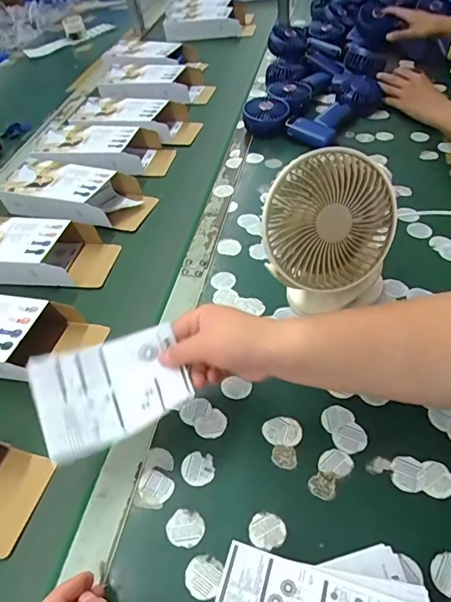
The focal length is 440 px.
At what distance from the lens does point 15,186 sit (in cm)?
69.2

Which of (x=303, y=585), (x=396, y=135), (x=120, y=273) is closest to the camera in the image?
(x=303, y=585)

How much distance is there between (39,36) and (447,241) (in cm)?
198.8

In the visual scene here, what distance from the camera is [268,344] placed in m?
0.390

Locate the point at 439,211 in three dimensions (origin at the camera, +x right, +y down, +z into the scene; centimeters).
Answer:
(30.5, -12.8, 62.2)

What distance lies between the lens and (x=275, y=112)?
2.553 feet

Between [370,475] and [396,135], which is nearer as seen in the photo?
[370,475]

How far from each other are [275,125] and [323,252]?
411 millimetres

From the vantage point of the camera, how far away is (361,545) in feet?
1.243

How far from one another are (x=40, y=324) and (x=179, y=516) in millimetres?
272

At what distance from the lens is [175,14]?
1.079 m

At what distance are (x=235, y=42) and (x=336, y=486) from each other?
1.059 m

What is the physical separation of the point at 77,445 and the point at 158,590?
138 millimetres

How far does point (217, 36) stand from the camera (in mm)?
1062

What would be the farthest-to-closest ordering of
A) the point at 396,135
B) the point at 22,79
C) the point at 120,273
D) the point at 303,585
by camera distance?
the point at 22,79 → the point at 396,135 → the point at 120,273 → the point at 303,585

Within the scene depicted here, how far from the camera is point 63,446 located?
37.9cm

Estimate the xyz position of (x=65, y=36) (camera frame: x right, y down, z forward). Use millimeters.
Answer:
(-434, -718, 1187)

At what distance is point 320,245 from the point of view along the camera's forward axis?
46.0 cm

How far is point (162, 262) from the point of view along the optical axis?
2.070ft

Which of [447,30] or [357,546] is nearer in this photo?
[357,546]

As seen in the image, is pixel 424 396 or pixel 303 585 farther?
pixel 424 396

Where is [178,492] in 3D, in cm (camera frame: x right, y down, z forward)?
(-4.5, 18.2, 41.5)

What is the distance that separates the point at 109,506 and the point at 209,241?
14.70 inches
